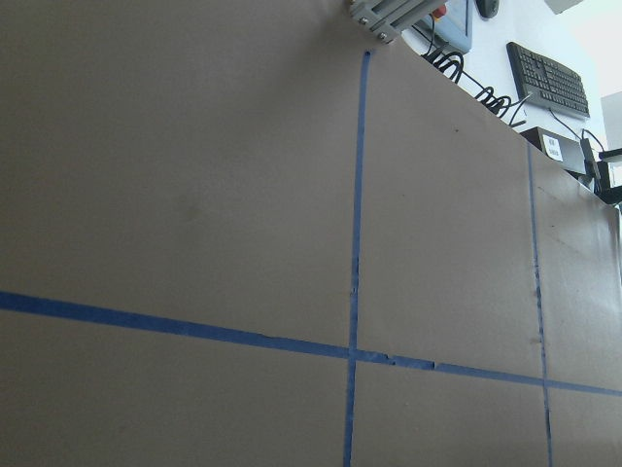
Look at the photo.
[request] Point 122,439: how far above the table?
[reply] Its height is 0.0 centimeters.
